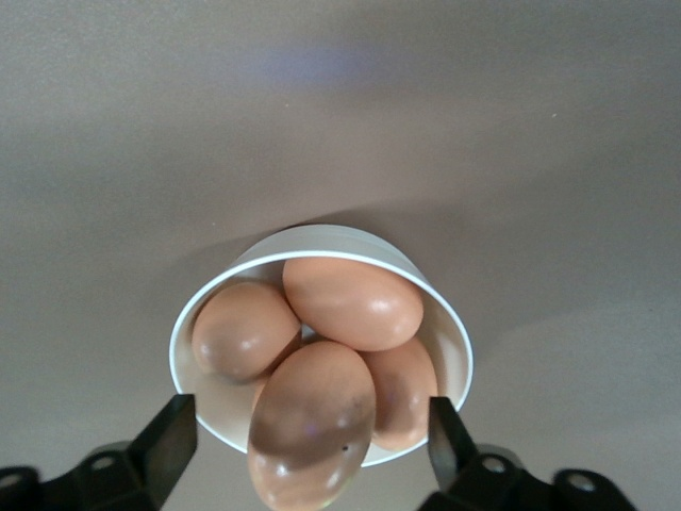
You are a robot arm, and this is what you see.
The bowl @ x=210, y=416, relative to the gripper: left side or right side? Should be left.
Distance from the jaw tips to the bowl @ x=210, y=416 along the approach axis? Approximately 0.018 meters.
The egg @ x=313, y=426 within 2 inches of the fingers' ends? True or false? True.
